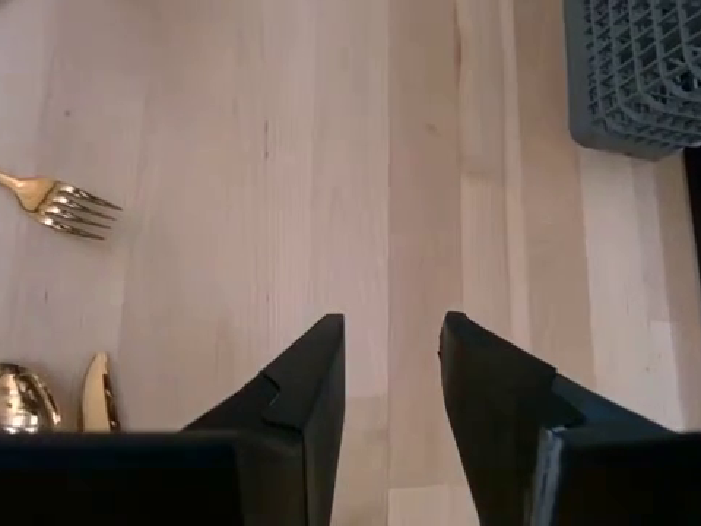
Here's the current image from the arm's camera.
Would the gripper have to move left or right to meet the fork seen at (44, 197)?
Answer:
left
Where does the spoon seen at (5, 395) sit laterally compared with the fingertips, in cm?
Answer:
16.0 centimetres to the left
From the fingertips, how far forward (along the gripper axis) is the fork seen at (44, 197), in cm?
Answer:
13.0 centimetres
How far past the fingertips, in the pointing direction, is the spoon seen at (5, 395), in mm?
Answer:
74 millimetres
